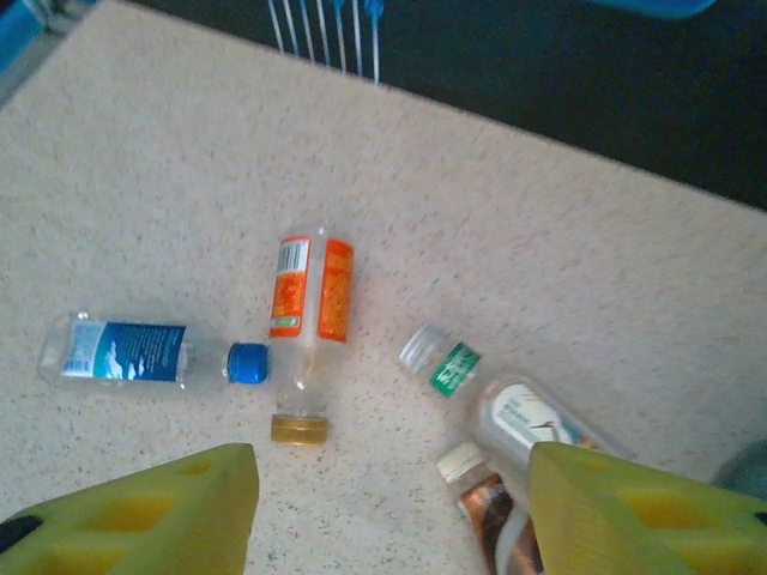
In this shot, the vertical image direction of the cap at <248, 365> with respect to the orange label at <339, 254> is down.
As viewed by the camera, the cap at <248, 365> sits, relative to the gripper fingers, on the left.
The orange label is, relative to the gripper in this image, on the left.
